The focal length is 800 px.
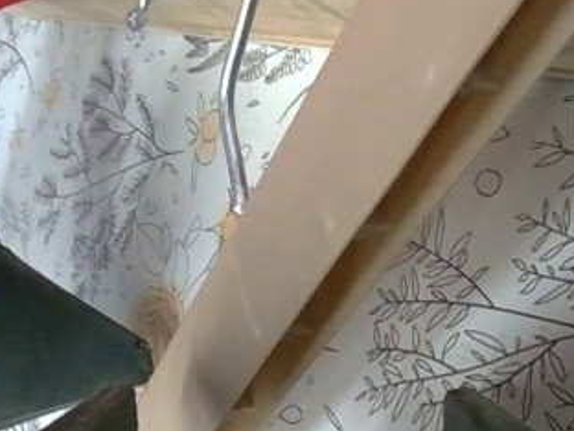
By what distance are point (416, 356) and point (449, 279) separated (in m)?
0.02

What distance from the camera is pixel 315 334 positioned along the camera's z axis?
13.5cm

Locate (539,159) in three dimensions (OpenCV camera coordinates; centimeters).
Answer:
(4.9, -1.1, 15.7)

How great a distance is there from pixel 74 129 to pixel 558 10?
268 millimetres

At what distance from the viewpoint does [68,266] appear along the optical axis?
312 millimetres

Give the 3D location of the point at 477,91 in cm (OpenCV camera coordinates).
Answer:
(2.3, -1.5, 9.8)

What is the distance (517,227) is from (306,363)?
0.05 metres

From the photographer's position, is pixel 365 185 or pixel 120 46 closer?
pixel 365 185

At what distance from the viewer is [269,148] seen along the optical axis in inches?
8.93

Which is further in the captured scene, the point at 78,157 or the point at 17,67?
the point at 17,67

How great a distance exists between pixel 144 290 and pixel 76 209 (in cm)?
7.0

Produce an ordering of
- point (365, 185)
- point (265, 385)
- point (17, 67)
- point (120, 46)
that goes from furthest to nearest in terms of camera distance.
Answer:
point (17, 67) → point (120, 46) → point (265, 385) → point (365, 185)

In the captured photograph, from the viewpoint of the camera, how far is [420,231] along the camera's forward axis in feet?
0.58

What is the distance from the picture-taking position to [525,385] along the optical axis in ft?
0.48

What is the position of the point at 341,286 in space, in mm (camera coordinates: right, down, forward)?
(9, 11, 125)

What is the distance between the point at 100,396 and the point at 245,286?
3.1cm

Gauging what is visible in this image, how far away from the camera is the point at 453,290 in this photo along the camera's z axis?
165mm

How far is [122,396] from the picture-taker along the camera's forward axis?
5.18 inches

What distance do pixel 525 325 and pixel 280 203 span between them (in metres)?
0.06

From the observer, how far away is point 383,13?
107 millimetres

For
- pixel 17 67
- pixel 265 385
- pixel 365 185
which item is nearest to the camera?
pixel 365 185

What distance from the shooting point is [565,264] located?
0.15 metres
